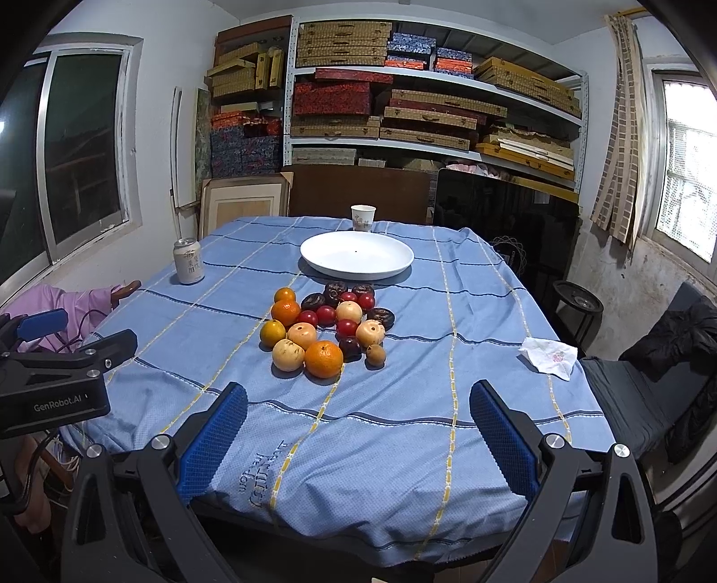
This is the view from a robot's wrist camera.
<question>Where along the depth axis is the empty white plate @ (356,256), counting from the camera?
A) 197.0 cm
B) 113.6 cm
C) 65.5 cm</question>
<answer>C</answer>
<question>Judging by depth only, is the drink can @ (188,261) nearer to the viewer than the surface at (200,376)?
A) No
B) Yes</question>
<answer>A</answer>
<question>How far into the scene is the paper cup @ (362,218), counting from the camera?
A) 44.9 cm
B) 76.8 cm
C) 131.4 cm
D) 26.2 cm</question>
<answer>B</answer>
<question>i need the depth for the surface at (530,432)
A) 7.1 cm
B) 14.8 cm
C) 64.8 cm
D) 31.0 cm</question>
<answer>A</answer>
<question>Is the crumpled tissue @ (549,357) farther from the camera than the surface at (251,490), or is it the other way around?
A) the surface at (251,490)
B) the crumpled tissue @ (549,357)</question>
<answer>B</answer>
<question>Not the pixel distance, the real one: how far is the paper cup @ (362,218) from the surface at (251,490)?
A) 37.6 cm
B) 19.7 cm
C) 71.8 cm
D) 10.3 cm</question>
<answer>C</answer>
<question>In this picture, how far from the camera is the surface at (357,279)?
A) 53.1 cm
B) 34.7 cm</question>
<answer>A</answer>
